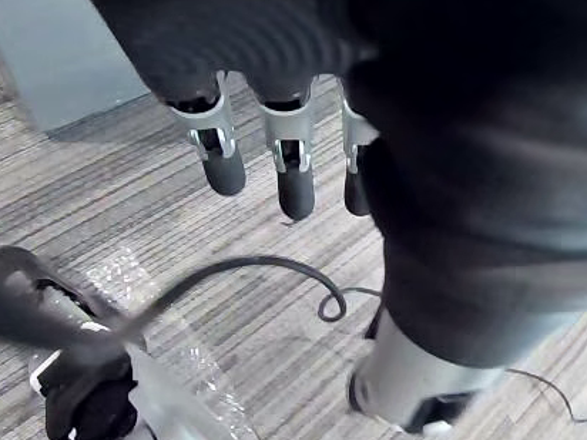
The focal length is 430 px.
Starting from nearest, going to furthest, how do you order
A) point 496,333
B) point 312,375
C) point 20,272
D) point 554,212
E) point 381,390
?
point 554,212, point 496,333, point 381,390, point 20,272, point 312,375

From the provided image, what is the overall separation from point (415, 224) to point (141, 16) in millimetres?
62

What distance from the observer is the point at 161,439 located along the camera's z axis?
0.336 m

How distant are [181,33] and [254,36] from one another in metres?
0.014

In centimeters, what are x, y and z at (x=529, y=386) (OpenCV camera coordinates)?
(48.2, 34.1, 80.7)

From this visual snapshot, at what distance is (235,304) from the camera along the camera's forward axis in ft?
2.158

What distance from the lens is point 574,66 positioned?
5.2 centimetres

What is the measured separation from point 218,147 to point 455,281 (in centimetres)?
12.2

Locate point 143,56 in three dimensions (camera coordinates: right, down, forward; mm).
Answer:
(-32, -35, 100)

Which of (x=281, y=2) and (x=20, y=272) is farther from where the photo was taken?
(x=20, y=272)

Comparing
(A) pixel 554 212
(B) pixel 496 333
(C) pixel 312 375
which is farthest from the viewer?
(C) pixel 312 375

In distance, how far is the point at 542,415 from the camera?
0.803 m

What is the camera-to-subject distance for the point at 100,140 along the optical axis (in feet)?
2.089

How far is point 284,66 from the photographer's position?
0.095 metres

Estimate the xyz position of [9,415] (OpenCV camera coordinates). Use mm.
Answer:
(-346, 241, 555)

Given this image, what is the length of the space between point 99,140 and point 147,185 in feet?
0.274

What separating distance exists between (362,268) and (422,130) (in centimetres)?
68.6

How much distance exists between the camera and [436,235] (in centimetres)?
7.8

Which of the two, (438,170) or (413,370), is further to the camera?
(413,370)

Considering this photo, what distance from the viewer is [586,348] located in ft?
2.834

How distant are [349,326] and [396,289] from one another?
24.87 inches

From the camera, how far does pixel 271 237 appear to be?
2.278ft

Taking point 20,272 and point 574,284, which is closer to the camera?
point 574,284
